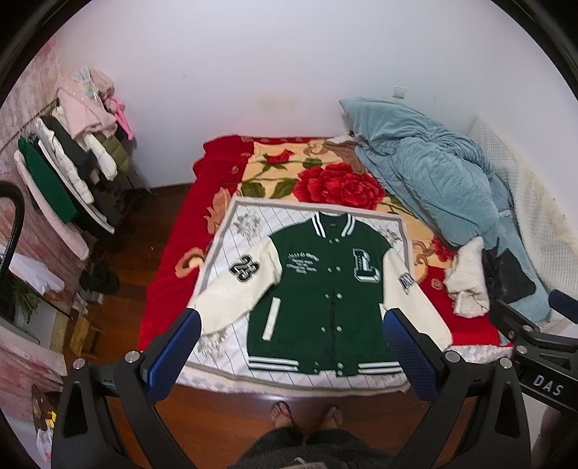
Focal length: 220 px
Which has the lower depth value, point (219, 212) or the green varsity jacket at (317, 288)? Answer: green varsity jacket at (317, 288)
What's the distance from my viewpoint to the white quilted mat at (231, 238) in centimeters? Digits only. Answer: 95.8
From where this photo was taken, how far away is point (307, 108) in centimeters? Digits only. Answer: 138.2
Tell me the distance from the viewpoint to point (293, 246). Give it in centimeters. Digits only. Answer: 94.1
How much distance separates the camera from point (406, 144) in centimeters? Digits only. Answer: 112.0
